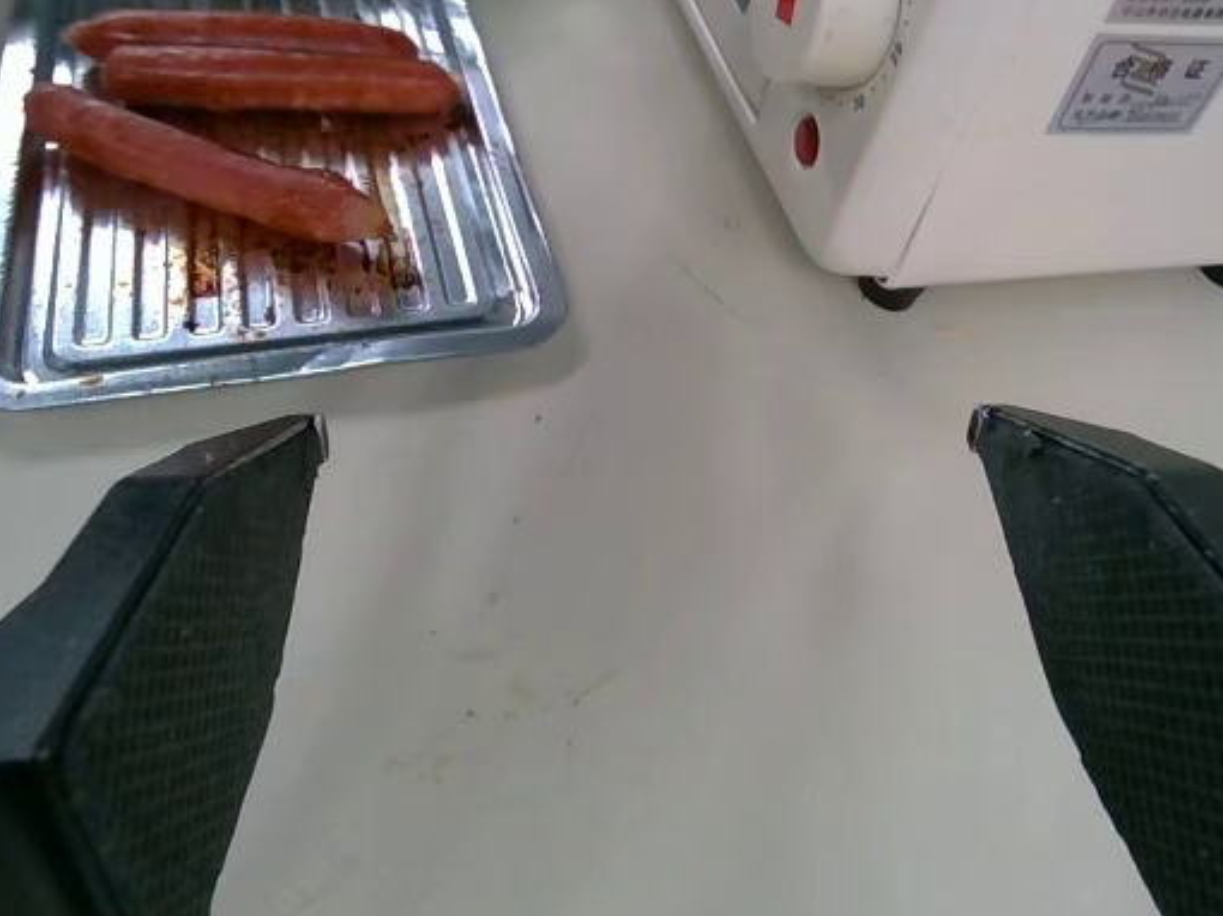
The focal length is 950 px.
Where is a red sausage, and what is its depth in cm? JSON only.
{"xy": [305, 205], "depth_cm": 23.7}
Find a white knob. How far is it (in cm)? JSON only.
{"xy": [823, 15], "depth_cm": 20.8}
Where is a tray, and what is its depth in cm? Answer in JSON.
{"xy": [109, 288], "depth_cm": 23.1}
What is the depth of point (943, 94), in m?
0.211
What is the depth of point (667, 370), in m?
0.252
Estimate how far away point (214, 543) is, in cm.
7.4
